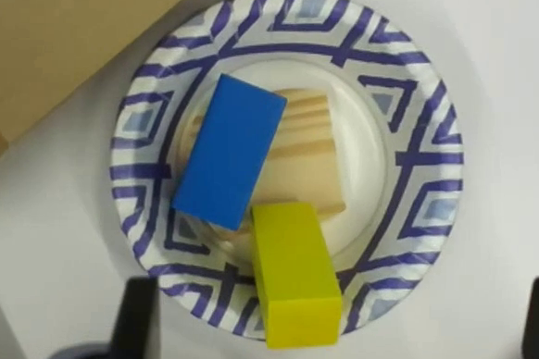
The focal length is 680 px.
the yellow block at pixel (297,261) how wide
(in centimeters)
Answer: 3.1 cm
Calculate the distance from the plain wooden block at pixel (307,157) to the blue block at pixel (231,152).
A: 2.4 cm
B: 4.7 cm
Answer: B
